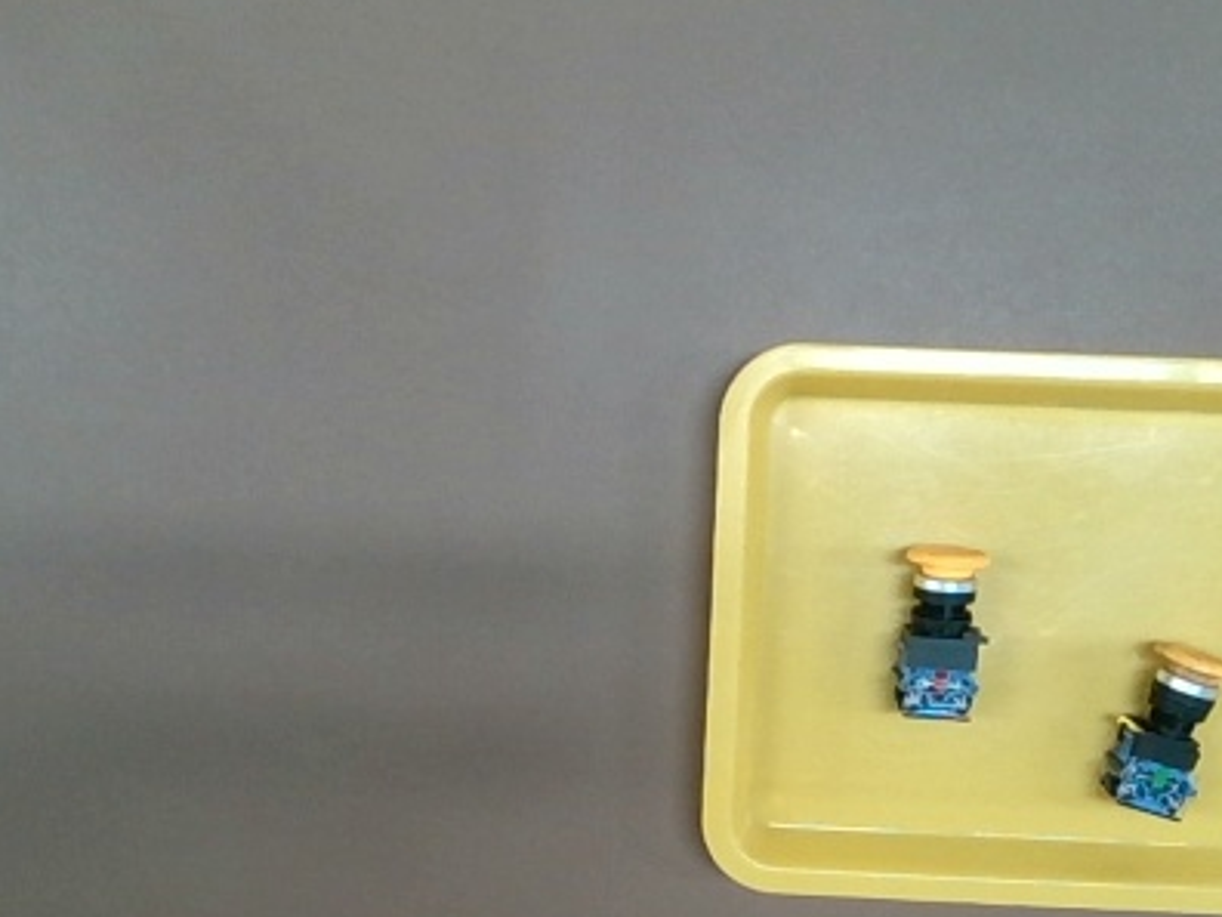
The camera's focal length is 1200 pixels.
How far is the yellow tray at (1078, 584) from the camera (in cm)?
57.3
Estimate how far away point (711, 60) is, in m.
0.550
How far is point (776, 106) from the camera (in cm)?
55.2
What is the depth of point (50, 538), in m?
0.601
